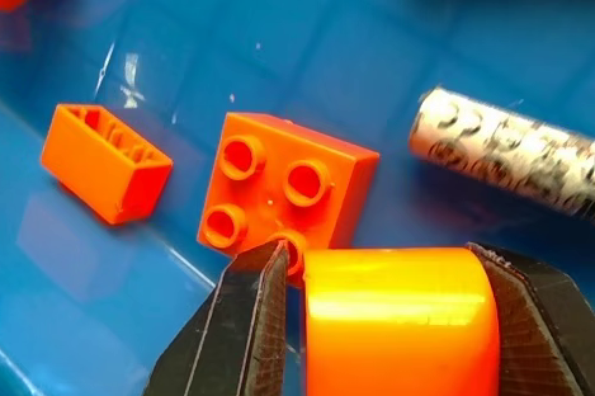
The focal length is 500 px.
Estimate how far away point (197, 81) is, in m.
0.14
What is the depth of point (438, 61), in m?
0.11
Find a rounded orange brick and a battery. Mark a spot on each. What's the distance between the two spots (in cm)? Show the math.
Rounded orange brick: pixel (402, 362), depth ≈ 8.2 cm
Battery: pixel (548, 164), depth ≈ 9.5 cm
Difference in the image plane ≈ 4.6 cm
Depth difference = 9.5 - 8.2 = 1.3 cm
Total distance = √(difference in the image plane² + depth difference²) = √(4.6² + 1.3²) = 4.8 cm
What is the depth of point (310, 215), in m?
0.11
